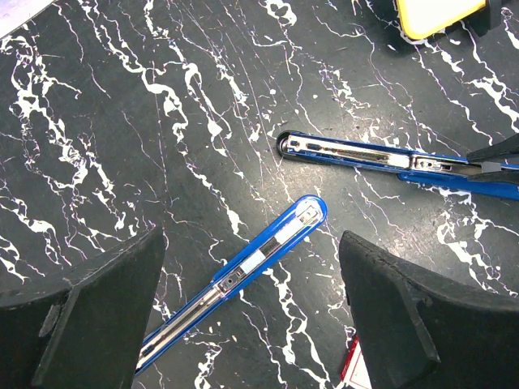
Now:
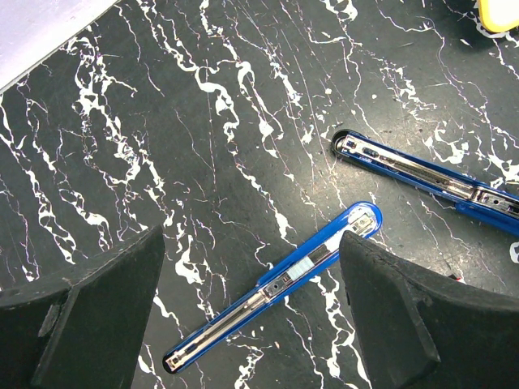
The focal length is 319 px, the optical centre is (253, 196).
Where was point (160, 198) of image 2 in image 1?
[110, 200]
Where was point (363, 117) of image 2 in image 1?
[306, 116]
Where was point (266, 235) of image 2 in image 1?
[219, 232]
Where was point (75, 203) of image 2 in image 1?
[16, 210]
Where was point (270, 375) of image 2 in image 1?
[229, 369]
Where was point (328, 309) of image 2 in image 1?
[281, 300]
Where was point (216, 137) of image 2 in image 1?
[166, 138]
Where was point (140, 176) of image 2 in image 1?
[88, 179]
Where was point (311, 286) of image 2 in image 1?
[264, 278]
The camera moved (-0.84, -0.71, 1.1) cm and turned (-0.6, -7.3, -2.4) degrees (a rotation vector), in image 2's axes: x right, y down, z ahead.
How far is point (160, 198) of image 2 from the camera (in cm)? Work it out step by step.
In image 1: (110, 200)
Lens distortion: small
Without the rotation = (110, 200) rotated by (0.6, 7.3, 2.4) degrees = (156, 192)
Disparity in y = 192 - 198 = -6 px, too small to triangulate
Depth ≈ 38.8 cm
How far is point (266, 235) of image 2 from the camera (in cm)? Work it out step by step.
In image 1: (219, 232)
Lens distortion: small
Without the rotation = (219, 232) rotated by (0.6, 7.3, 2.4) degrees = (258, 228)
Disparity in x = 258 - 266 = -8 px, too small to triangulate
Depth ≈ 35.8 cm
